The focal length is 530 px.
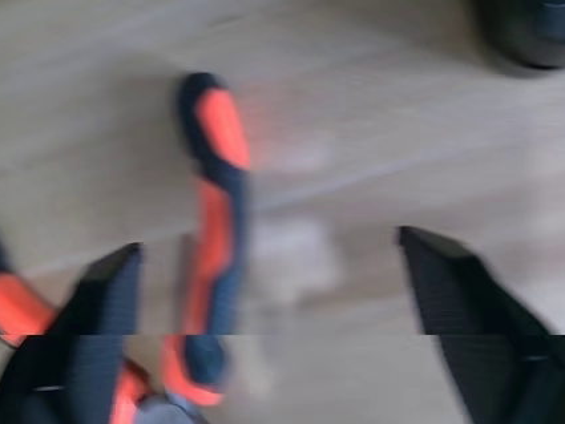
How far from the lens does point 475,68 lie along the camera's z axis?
158mm

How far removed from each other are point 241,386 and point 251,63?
0.104 meters

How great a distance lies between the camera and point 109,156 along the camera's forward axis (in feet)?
0.549

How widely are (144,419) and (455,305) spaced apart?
4.63 inches

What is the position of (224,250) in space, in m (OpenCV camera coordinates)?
(-0.018, 0.012, 0.156)

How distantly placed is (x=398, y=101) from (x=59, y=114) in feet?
0.354

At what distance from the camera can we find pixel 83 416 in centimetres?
8.5

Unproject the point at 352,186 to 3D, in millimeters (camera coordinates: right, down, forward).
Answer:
(21, -8, 164)

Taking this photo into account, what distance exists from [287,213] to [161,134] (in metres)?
0.047

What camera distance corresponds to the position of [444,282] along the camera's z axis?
0.357ft

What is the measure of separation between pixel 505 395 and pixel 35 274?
5.86 inches

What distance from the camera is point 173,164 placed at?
0.545 feet

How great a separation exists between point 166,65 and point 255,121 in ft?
0.109

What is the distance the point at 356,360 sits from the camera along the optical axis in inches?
6.64

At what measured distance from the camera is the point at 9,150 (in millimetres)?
169

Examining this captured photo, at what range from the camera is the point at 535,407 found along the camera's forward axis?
0.274 ft

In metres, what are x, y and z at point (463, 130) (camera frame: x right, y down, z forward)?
(0.054, -0.024, 0.160)

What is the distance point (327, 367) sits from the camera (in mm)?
169
